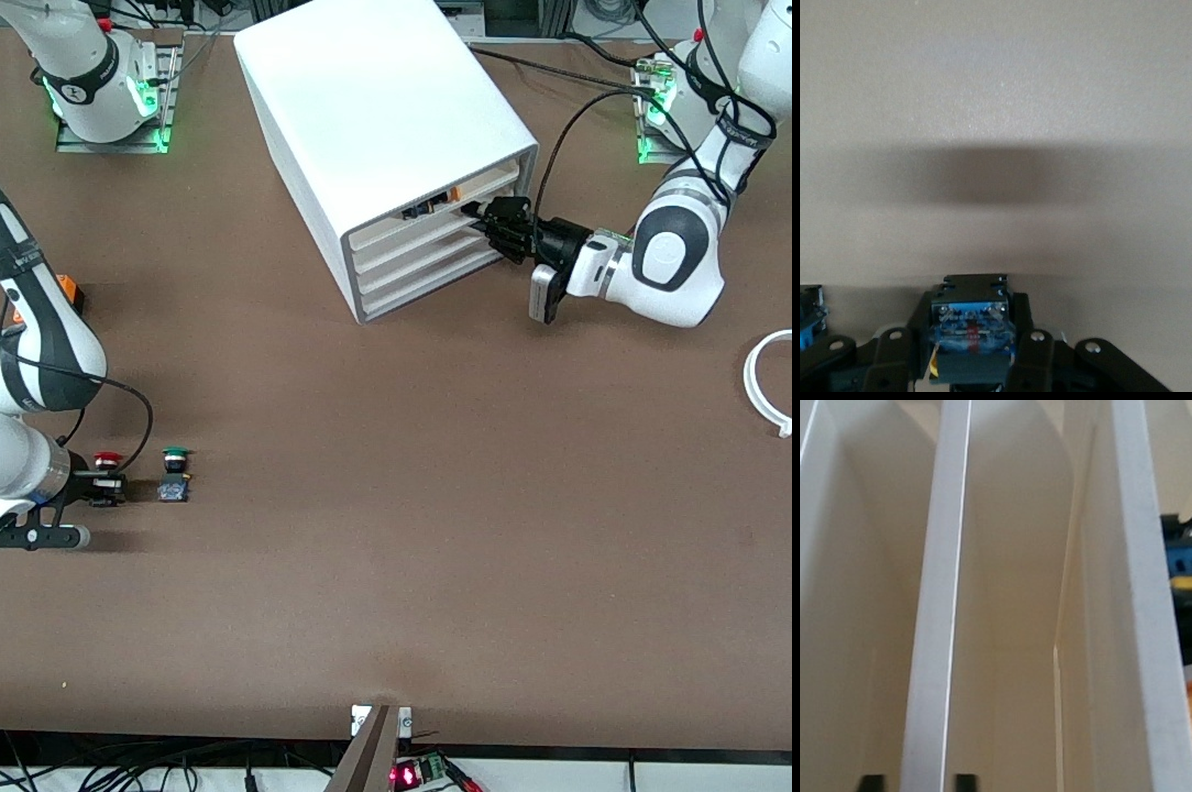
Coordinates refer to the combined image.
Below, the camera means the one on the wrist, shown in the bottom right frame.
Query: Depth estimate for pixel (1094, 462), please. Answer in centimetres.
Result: 23.8 cm
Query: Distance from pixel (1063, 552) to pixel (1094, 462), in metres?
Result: 0.083 m
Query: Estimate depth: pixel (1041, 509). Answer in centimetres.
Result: 28.5 cm
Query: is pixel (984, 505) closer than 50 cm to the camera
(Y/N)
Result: Y
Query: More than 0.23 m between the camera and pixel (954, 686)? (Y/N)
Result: N
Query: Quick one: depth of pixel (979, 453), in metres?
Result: 0.252 m
